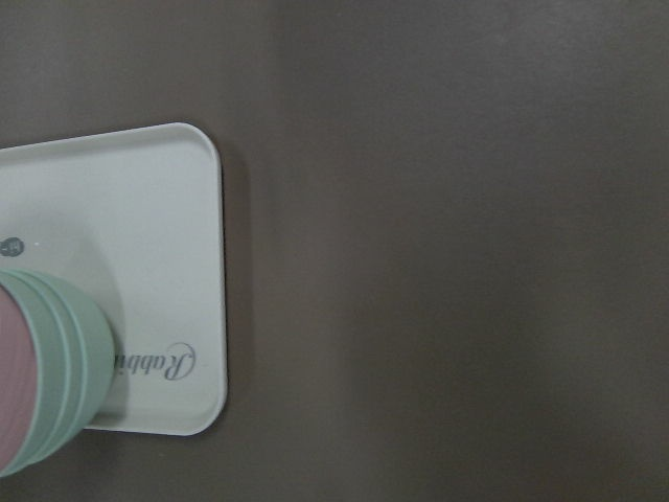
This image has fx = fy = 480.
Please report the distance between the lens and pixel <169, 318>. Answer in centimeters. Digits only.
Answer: 35.7
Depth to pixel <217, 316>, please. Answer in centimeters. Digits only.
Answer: 34.5
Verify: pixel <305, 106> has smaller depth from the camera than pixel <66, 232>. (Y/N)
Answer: Y
